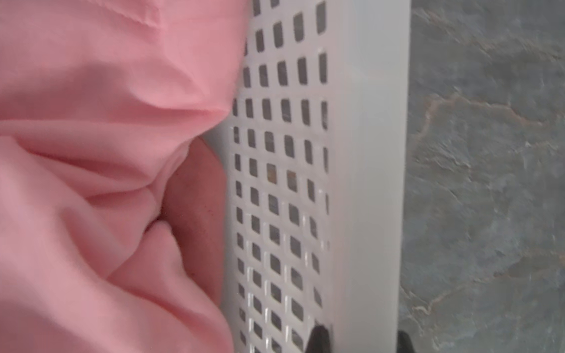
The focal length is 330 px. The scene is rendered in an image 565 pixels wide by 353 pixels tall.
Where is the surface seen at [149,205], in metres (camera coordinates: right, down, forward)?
(-0.051, 0.010, 0.152)

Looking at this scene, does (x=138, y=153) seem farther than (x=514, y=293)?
No

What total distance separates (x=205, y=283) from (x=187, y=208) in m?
0.04

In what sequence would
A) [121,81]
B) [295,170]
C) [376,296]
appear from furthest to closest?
[121,81]
[295,170]
[376,296]

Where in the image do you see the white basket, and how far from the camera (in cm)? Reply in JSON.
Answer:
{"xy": [283, 129], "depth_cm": 11.3}

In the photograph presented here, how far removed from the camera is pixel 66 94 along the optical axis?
13.6 cm

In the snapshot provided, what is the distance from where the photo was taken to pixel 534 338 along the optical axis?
0.741ft

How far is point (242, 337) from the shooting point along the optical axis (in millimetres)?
177

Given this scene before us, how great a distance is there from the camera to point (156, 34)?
132 mm

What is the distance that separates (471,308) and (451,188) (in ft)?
0.27

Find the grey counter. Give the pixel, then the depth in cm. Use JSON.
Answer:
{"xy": [521, 129], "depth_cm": 18.9}

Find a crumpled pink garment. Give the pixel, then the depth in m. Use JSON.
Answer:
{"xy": [30, 129], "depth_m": 0.133}

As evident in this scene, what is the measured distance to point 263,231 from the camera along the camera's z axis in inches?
5.60

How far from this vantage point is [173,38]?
12.9 cm

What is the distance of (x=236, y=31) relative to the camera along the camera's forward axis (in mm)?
121

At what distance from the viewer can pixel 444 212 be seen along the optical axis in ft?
0.62

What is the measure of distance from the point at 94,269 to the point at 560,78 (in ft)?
0.88

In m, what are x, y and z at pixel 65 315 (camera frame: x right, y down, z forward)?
(-0.067, 0.041, 0.128)

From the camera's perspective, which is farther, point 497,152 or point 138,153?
point 497,152

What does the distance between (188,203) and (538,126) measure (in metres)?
0.21
